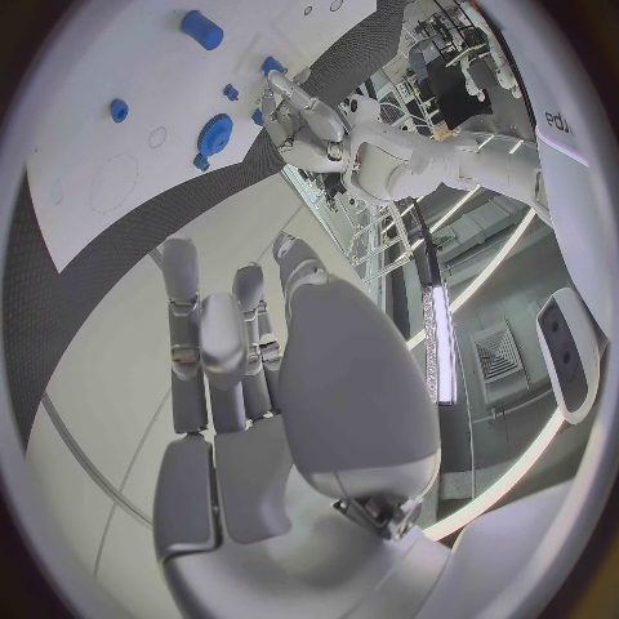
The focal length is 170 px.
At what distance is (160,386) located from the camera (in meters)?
0.882

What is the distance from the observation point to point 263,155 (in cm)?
42.4

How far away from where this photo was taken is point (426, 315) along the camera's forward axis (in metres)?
0.579

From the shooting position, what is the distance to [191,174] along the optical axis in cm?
22.8

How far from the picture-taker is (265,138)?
0.339m

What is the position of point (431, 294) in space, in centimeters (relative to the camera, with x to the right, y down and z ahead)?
(51.5, -4.9, 59.2)

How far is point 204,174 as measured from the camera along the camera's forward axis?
0.871 ft

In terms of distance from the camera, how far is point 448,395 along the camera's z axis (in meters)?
0.436

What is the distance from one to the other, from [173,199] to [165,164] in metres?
0.091

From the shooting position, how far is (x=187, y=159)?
0.188 metres

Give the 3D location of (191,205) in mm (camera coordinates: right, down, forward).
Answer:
(-249, -186, 315)

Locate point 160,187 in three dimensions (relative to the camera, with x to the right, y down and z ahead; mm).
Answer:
(-210, -144, 180)

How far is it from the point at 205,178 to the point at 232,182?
153 mm

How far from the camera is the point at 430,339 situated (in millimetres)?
548
